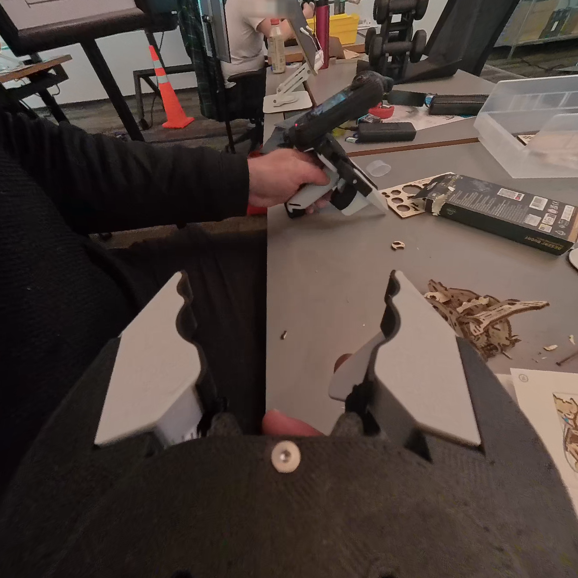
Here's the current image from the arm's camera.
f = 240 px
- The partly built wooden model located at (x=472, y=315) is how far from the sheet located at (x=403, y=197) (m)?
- Best guess: 0.286 metres.
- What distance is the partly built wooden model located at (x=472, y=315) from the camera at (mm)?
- Close to 217 millimetres.
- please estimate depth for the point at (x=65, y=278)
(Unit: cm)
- 22.3 centimetres from the camera.
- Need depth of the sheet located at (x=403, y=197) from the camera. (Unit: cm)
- 43.0 centimetres, roughly.
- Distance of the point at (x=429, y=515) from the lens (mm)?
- I'd estimate 42 millimetres.
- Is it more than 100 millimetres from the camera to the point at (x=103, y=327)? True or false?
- true
